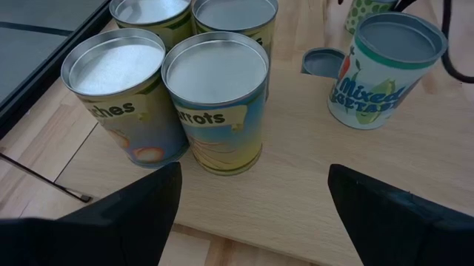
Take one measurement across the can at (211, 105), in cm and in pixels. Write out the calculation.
Physical span ≈ 11.2 cm
Opposite edges: (206, 168), (219, 31)
Apparent span = √((219 - 206)² + (168 - 31)²) = 138 px
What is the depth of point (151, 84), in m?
0.153
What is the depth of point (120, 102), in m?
0.149
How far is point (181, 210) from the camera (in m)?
0.204
